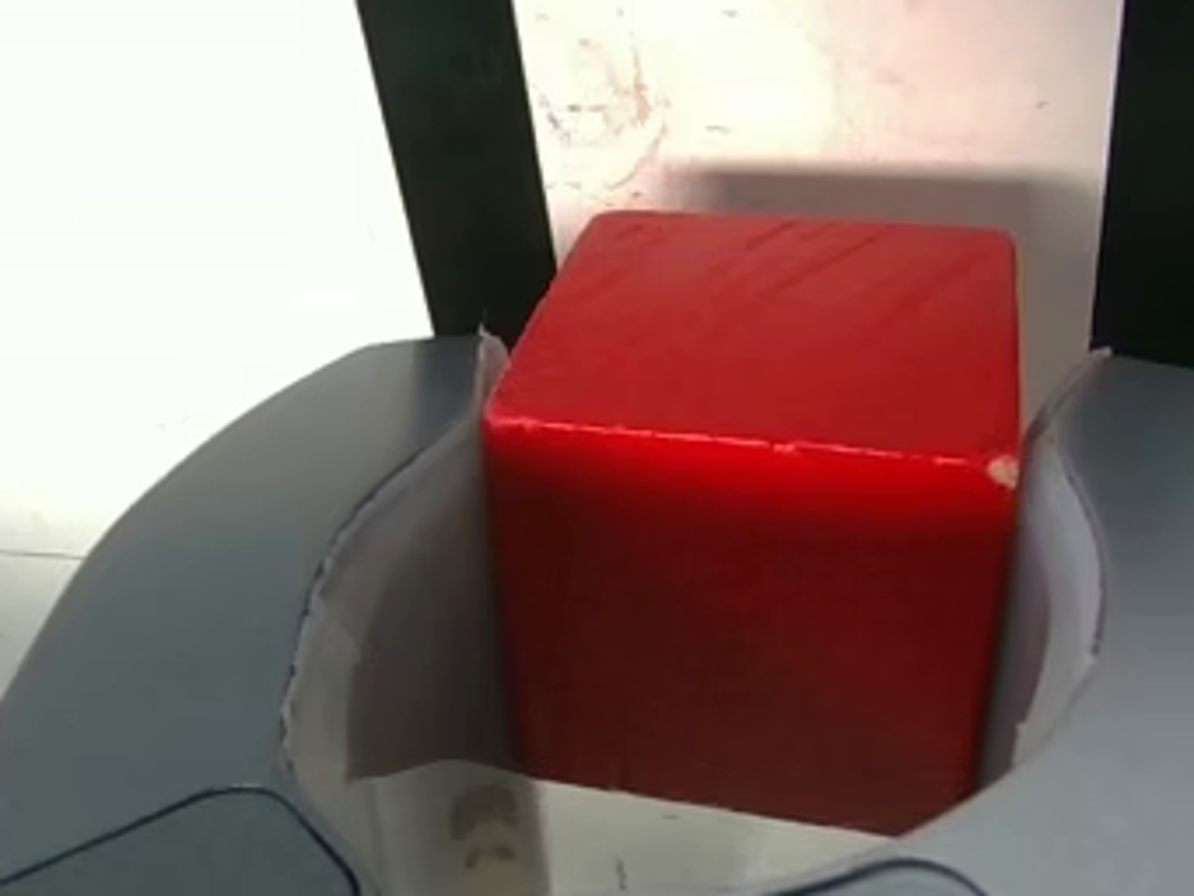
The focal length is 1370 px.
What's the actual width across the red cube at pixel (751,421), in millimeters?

I'd estimate 40 mm.

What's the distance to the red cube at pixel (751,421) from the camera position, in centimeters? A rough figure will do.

Close to 11 cm.

